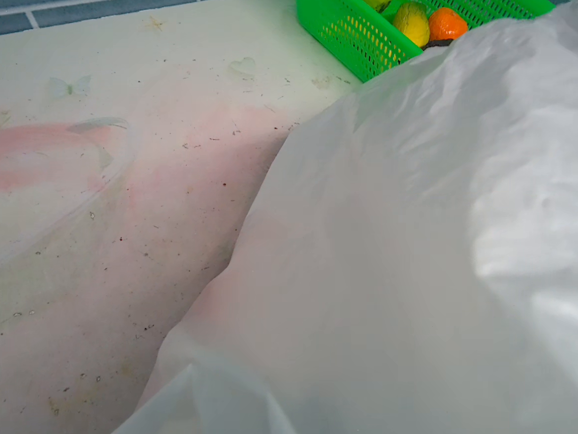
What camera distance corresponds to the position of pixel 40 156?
34.0 centimetres

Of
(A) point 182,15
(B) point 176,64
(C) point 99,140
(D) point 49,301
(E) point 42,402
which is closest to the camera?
(E) point 42,402

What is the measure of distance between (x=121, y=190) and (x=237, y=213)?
107mm

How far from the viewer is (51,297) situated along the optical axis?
275mm

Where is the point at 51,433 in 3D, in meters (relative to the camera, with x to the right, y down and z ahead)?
(-0.153, 0.131, 0.230)

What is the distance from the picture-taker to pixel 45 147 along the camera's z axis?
34.6 centimetres

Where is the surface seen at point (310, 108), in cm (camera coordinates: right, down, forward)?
(2.9, -12.2, 40.7)

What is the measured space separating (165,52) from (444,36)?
367mm

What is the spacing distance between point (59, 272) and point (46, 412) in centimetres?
9.6

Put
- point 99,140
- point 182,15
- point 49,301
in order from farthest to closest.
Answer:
point 182,15 > point 99,140 > point 49,301

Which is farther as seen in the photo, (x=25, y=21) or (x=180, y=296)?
(x=25, y=21)

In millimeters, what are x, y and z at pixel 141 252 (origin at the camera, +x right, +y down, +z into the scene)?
(-122, 29, 297)

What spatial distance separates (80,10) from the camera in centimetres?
47.9

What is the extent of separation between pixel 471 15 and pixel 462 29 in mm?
56

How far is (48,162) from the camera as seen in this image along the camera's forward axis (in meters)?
0.337

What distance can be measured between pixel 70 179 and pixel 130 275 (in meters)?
0.111

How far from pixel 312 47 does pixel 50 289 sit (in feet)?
1.306

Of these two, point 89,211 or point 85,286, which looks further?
point 89,211

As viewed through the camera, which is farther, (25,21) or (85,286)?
(25,21)

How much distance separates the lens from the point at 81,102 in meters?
0.379

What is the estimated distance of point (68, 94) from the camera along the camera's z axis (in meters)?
0.384

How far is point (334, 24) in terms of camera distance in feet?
1.377

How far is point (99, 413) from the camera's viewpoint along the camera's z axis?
0.236 metres
